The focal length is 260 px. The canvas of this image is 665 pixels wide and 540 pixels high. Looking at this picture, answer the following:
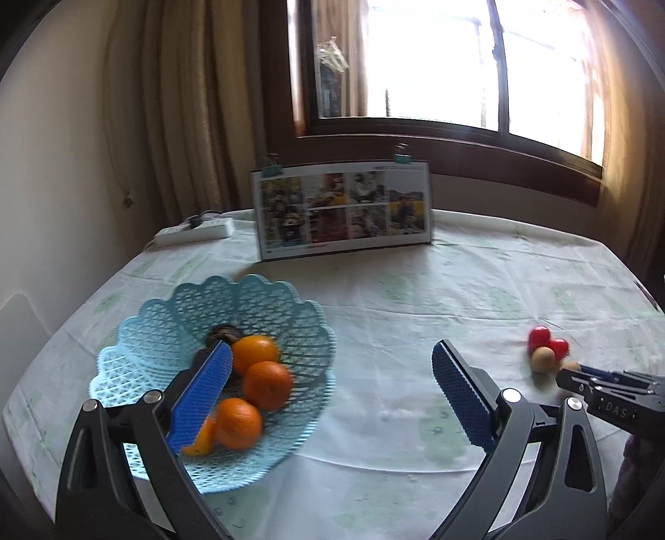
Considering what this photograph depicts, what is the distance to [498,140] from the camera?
683 millimetres

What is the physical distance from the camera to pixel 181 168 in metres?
0.69

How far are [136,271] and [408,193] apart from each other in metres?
0.53

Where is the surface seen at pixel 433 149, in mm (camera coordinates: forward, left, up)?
(678, -316, 380)

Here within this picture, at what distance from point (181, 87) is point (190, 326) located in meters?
0.77

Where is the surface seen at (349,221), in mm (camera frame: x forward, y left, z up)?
(400, -30, 81)

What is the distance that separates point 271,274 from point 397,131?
2.279 ft

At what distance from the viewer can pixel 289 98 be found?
680mm

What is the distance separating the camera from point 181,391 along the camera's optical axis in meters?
0.07

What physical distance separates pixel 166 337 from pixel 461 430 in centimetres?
29.2

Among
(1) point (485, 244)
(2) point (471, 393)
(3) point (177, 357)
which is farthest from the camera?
(1) point (485, 244)

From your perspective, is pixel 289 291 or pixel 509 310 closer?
pixel 289 291

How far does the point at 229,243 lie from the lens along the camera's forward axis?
46.6cm

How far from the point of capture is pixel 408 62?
0.69 meters

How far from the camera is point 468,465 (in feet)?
0.42

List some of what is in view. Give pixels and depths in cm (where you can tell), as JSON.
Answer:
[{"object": "light-blue lattice basket", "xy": [125, 366], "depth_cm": 17.5}, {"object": "white power strip", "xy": [195, 231], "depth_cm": 48.0}, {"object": "clipped photo board", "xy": [345, 210], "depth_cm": 39.5}, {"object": "brown round fruit", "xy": [543, 359]}]

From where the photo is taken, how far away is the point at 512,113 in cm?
61.7

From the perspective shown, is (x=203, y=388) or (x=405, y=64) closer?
(x=203, y=388)
